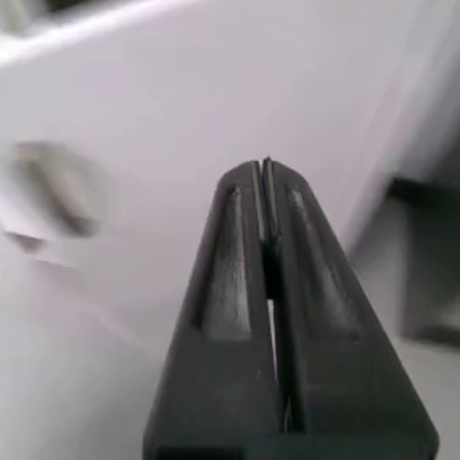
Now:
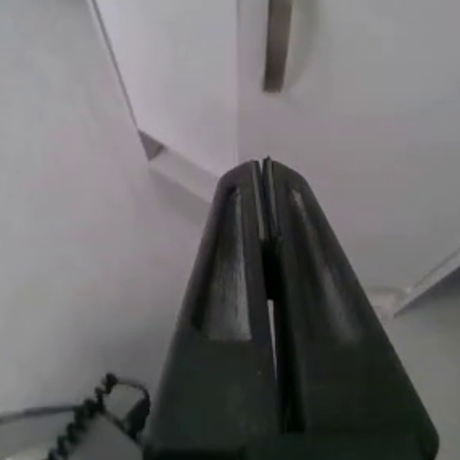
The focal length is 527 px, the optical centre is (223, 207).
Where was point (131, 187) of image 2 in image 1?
[19, 292]
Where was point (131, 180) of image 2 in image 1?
[17, 286]
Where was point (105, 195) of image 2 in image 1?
out of view
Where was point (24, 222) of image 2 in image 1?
out of view
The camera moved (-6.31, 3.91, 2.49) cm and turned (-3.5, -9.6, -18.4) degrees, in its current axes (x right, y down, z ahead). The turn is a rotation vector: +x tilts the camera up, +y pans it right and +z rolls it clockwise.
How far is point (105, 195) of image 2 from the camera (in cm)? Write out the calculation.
In image 1: out of view, so can't triangulate
Estimated depth ≈ 109.4 cm
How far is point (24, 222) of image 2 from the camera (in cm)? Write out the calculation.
In image 1: out of view, so can't triangulate
Estimated depth ≈ 109.9 cm
